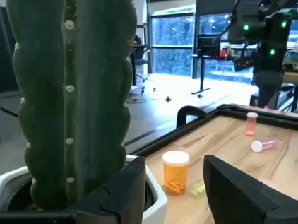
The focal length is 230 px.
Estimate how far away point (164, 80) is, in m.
5.291
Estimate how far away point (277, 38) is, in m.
0.494
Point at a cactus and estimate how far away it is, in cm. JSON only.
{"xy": [76, 90], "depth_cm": 12.2}
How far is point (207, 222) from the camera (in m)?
0.334
